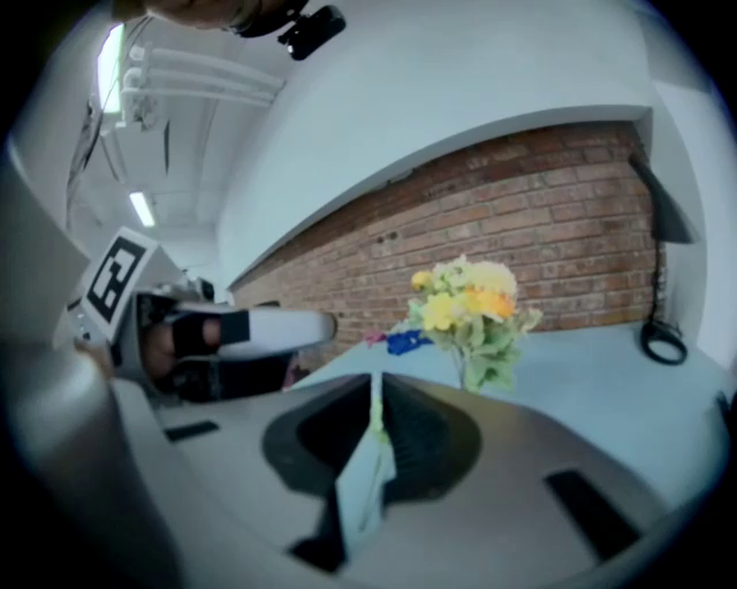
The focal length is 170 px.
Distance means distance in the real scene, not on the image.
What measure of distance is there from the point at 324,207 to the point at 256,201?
1.034m

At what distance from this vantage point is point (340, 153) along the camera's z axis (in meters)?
0.644

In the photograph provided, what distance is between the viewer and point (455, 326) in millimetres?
203

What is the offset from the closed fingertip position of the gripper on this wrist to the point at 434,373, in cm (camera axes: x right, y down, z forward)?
(18.1, 18.4, 33.2)

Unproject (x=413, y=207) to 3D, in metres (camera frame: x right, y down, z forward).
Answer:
(0.168, -0.323, 0.646)

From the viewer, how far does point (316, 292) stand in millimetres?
1169

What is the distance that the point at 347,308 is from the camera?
3.290 ft

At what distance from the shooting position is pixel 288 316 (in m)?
0.101

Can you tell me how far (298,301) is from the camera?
53.61 inches

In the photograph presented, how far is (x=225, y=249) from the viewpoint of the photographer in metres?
2.565

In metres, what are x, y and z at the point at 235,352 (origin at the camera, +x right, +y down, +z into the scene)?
(-0.079, 0.037, 0.082)

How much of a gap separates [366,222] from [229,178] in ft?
9.421

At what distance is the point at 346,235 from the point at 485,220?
65.6 centimetres

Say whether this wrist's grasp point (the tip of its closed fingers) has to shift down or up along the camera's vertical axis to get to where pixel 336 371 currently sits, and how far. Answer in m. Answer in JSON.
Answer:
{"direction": "down", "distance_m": 0.232}

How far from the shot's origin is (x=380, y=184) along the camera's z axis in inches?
27.99

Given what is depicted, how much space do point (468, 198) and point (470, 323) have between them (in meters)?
0.530

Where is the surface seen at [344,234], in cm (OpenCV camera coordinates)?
(-14.5, -29.2, 89.8)

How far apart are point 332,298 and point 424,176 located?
82.5cm

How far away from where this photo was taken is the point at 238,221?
173.6cm

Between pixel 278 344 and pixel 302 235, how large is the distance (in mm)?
1210

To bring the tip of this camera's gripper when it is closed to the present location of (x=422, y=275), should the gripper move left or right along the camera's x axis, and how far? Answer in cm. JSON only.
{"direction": "right", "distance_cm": 9.6}

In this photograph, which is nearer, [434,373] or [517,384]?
[517,384]

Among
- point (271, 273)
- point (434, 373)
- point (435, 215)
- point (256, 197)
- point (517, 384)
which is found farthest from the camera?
point (271, 273)

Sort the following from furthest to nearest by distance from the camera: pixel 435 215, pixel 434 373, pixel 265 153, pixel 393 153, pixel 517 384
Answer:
pixel 265 153
pixel 435 215
pixel 393 153
pixel 434 373
pixel 517 384

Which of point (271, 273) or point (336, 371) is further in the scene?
point (271, 273)

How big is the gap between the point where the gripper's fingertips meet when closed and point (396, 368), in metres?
0.453
